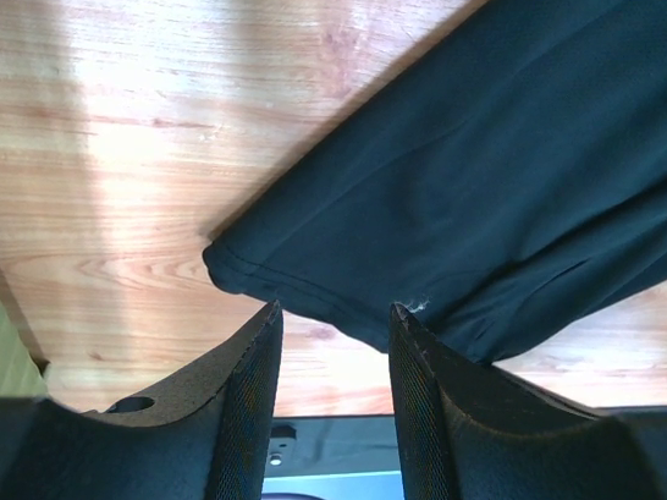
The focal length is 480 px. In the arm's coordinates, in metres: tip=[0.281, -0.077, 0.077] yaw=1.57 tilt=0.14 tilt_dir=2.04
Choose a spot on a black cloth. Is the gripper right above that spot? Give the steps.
Black cloth: pixel (529, 179)
Where the gripper would land: (317, 190)
Offset right in the image: about 0.093 m
Offset up in the image: about -0.005 m, after correcting for the viewing angle (in raw pixels, the point is above the landing spot)
Image right, in the arm's axes = (cos(yaw), sin(yaw)) = (cos(1.57), sin(1.57)) = (0.001, 1.000)
Image up, in the arm's axes = (-sin(yaw), cos(yaw)) = (-1.000, 0.001)
Move = offset right * image right + offset up * image up = 0.093 * (0.001, 1.000) + (-0.005) * (-1.000, 0.001) = (0.005, 0.093) m
New position = tip + move = (0.281, -0.077) + (0.005, 0.093) = (0.286, 0.016) m
Length of the move = sqrt(0.005^2 + 0.093^2) = 0.093 m
Lined up (within 0.02 m)? 0.093 >= 0.02, so no
